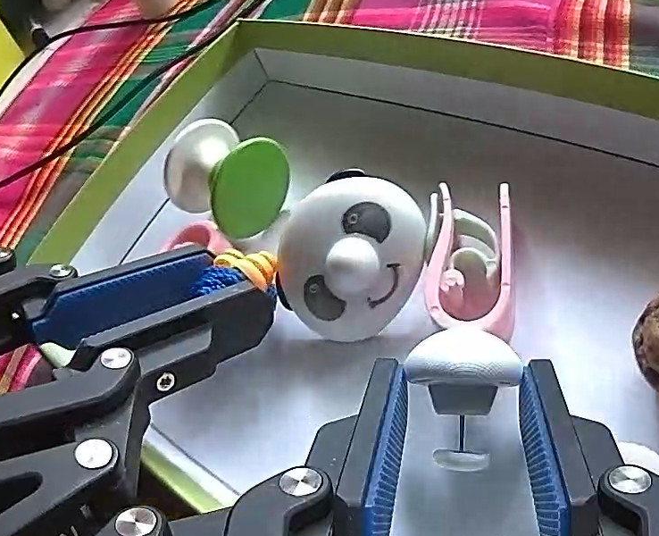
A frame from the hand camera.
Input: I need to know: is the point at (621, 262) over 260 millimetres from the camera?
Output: no
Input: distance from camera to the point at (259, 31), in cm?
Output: ~21.1 centimetres
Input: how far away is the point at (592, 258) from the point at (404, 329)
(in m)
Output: ~0.056 metres
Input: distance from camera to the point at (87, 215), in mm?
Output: ~190 millimetres
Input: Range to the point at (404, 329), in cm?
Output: ~15.1 centimetres
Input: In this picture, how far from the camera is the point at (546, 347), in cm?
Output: ~13.2 centimetres
